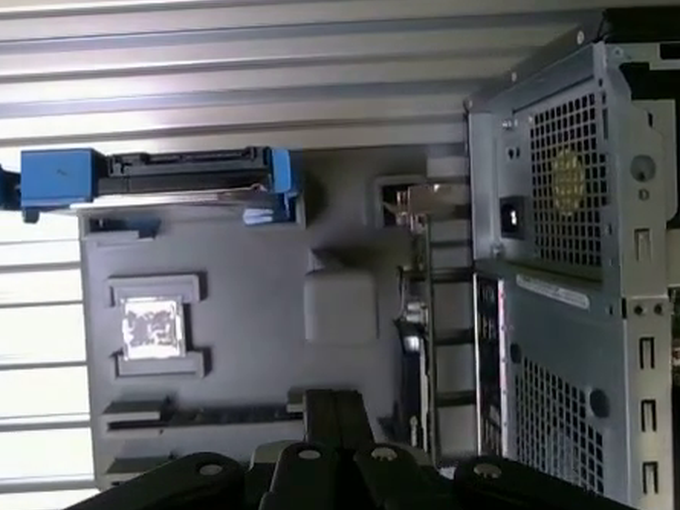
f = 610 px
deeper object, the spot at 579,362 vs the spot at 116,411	spot at 116,411
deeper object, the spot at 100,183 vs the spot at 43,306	spot at 43,306
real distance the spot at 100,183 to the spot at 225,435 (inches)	8
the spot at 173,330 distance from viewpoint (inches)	14
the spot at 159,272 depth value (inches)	14
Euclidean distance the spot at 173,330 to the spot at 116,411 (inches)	2
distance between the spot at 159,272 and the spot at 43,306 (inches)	3
